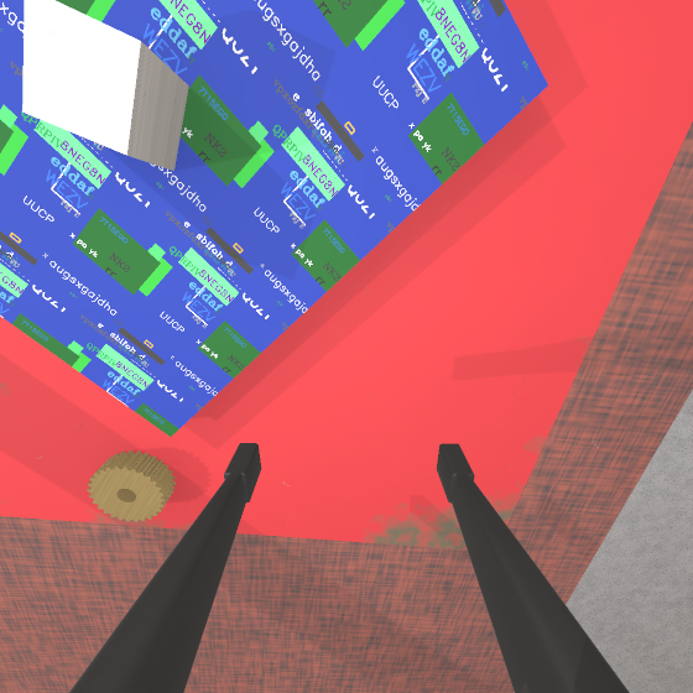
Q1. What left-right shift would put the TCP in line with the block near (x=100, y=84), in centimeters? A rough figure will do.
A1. Left 6 centimeters.

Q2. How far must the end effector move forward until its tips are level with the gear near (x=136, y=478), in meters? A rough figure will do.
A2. ~0.03 meters.

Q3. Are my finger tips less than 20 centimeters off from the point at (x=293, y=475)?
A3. Yes.

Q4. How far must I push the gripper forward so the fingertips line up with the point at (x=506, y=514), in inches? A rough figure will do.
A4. ~2 inches.

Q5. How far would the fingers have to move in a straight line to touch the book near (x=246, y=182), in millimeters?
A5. ~102 millimeters.

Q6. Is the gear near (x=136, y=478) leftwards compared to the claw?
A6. Yes.

